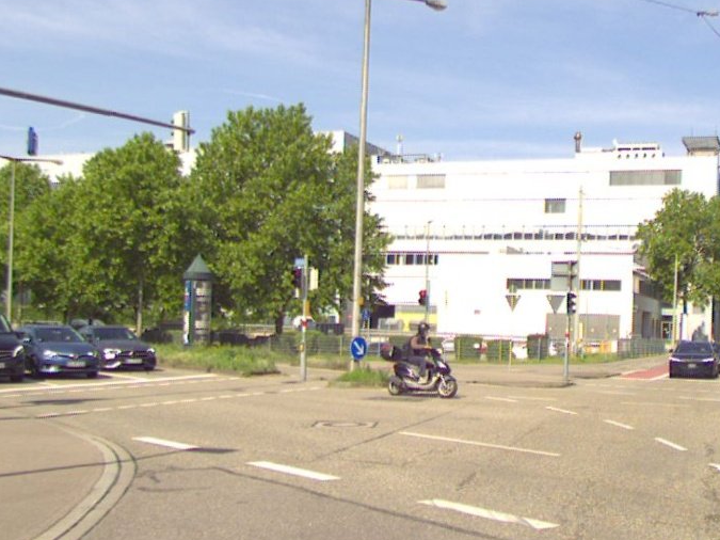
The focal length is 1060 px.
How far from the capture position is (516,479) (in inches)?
415

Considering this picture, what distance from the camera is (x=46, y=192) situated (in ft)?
255

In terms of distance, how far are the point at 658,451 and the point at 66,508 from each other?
7.69m

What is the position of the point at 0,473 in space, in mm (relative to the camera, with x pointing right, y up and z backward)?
(-3457, -1885, -10196)

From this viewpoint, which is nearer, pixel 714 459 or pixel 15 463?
pixel 15 463

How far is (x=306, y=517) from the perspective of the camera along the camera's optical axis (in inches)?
327

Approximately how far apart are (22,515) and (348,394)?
15.4 meters

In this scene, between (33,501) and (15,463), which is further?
(15,463)

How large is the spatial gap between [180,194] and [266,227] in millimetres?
5714

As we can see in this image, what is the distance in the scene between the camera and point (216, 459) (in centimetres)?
1168

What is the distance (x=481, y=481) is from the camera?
10360 millimetres

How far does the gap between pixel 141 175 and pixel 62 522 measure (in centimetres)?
5804

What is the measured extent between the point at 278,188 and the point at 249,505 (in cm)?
6053

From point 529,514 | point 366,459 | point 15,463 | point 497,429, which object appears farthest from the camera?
point 497,429

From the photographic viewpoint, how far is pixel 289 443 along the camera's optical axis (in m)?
13.4

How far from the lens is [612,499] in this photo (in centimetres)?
931

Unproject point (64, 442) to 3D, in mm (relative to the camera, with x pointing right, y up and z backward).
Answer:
(-3600, -2035, -12945)

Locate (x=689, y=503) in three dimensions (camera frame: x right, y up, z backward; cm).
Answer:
(293, -199, -921)

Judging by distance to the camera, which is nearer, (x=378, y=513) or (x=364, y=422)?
(x=378, y=513)

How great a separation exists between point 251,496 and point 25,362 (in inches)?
876

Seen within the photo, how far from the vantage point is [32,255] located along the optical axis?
75.2 m

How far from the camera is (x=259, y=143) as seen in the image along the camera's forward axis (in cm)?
6859

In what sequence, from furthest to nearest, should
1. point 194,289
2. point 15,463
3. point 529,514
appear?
point 194,289 → point 15,463 → point 529,514
